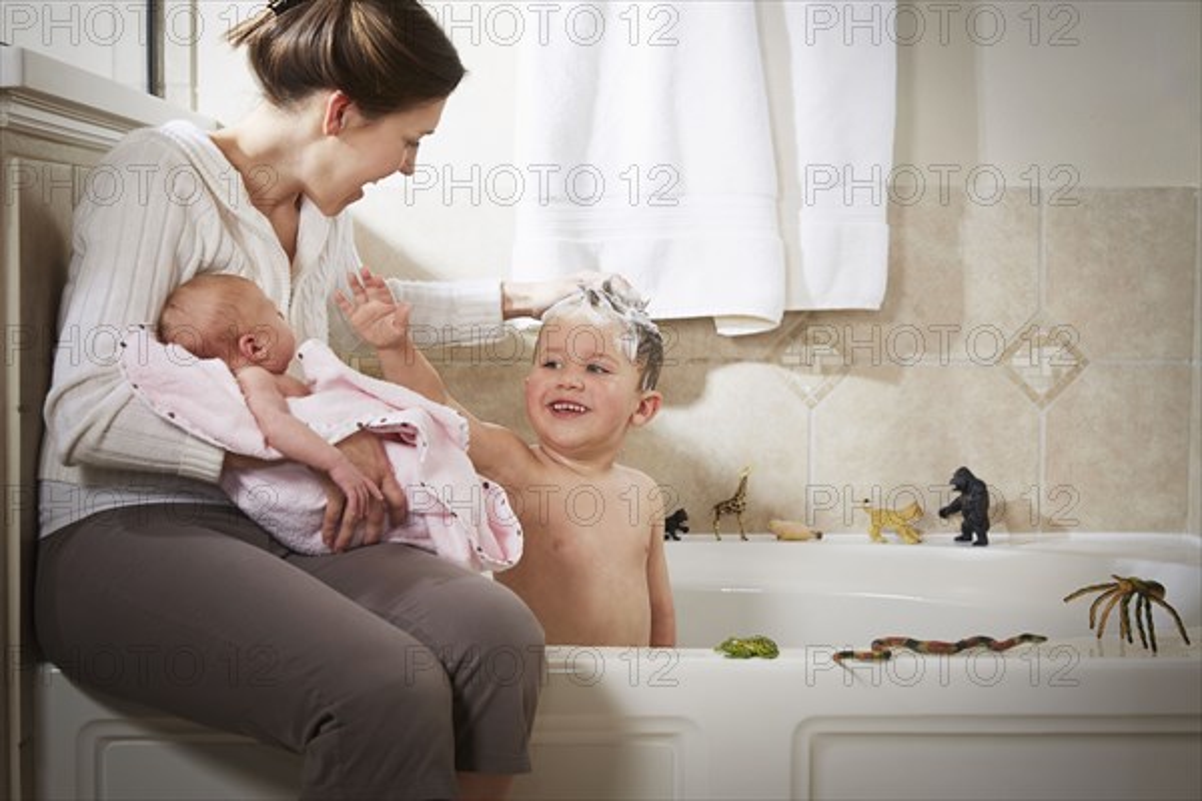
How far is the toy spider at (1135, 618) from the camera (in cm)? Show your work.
Edges: (1062, 600), (1187, 631)
Actual size ≈ 13.0 cm
Size in pixels = √((1187 − 1062)² + (631 − 600)²) = 129 px
Focal length ≈ 1420 px
Depth = focal length × actual size ÷ size in pixels = 1420 × 13.0 ÷ 129 = 143.1 cm
